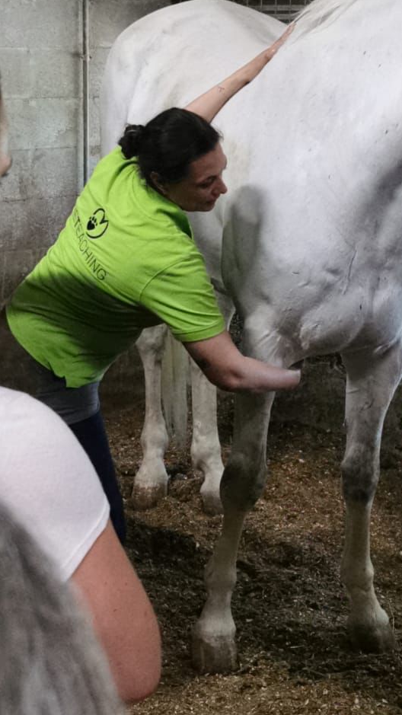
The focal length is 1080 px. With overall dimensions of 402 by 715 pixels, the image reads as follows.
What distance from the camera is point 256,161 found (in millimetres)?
2590

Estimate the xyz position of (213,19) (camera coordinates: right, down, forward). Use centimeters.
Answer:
(4, -111, 351)

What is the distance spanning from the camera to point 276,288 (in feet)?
8.27

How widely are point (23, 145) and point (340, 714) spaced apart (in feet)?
9.11

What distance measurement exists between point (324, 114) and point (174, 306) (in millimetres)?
608

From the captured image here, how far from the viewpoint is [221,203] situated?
275 cm

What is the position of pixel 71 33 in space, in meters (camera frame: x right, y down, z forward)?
(-0.54, -1.35, 4.49)

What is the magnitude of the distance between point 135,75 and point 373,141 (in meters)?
1.52

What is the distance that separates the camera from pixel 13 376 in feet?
7.76

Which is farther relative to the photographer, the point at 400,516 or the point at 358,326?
the point at 400,516

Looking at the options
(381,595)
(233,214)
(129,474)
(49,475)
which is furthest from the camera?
(129,474)

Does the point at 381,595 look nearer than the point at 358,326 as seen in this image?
No

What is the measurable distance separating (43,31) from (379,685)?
2962 millimetres

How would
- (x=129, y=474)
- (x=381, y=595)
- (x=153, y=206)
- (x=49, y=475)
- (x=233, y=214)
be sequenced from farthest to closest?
(x=129, y=474) > (x=381, y=595) > (x=233, y=214) > (x=153, y=206) > (x=49, y=475)

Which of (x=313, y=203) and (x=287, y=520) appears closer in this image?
(x=313, y=203)

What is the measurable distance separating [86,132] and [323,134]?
2372 millimetres

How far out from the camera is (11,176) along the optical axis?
4448mm

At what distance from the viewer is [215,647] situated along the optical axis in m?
2.77

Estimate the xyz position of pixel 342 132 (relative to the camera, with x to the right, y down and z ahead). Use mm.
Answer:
(314, -497, 2367)

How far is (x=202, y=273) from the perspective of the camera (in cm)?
218

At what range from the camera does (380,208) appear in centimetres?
237

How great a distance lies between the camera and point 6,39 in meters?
4.33

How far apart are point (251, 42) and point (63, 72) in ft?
4.72
